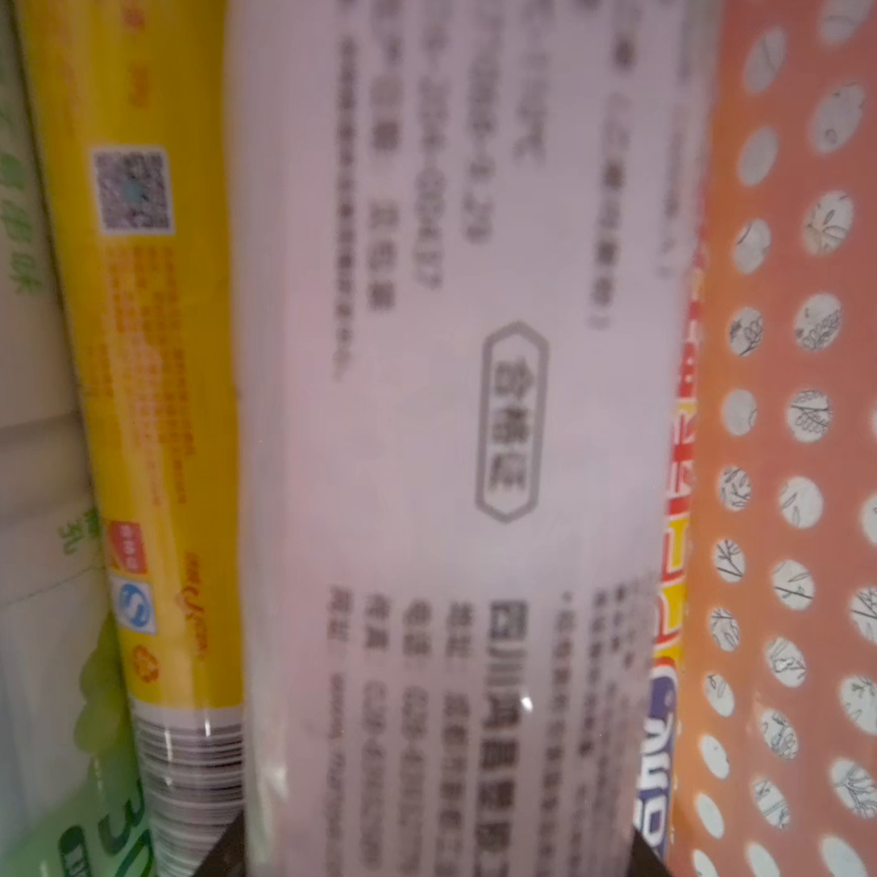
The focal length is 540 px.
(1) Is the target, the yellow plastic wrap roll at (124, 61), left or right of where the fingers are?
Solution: left
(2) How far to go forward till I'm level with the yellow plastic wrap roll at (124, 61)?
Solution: 3.2cm
